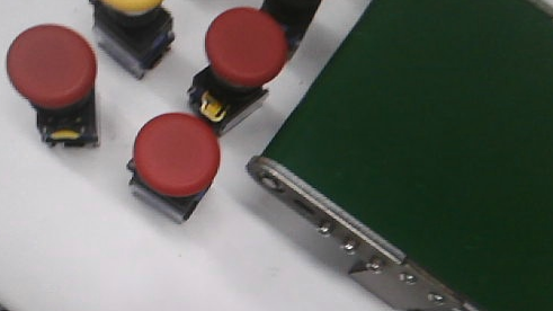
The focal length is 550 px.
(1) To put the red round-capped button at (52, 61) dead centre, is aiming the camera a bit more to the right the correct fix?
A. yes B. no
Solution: B. no
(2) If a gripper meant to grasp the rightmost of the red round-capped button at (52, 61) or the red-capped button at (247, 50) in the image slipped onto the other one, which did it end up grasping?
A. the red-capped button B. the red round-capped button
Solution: B. the red round-capped button
